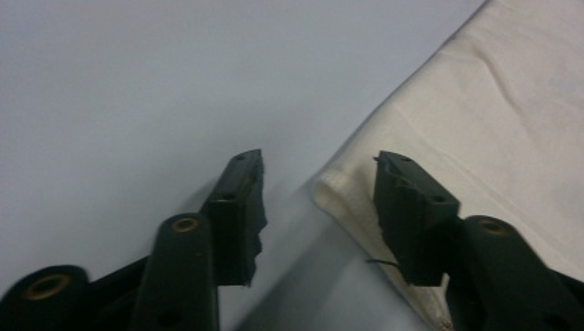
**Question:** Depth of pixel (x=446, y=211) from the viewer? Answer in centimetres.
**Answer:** 7.0 centimetres

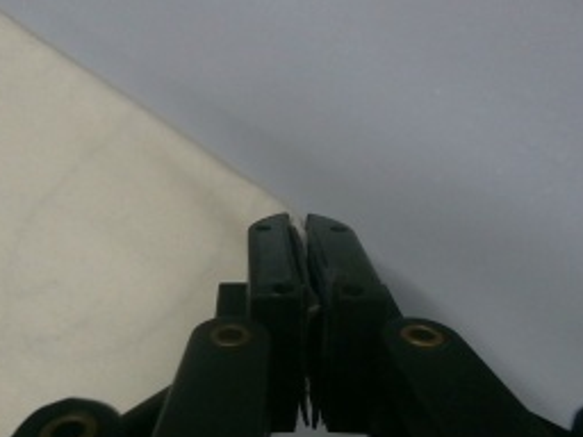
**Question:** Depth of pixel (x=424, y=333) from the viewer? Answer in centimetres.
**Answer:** 7.4 centimetres

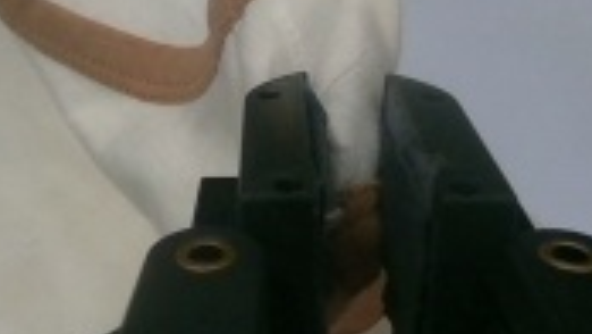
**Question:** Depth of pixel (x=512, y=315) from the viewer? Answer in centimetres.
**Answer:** 7.0 centimetres

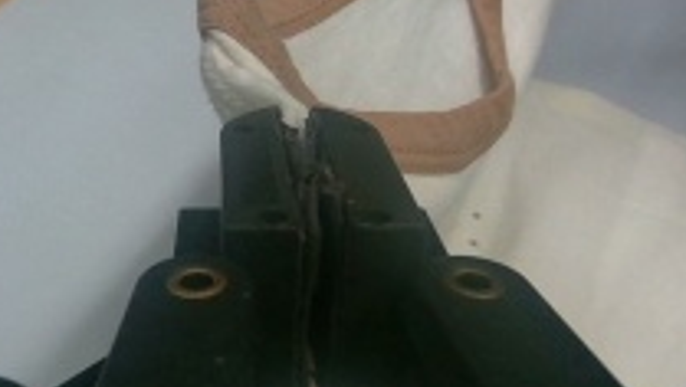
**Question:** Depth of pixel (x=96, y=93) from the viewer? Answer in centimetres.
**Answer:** 33.2 centimetres

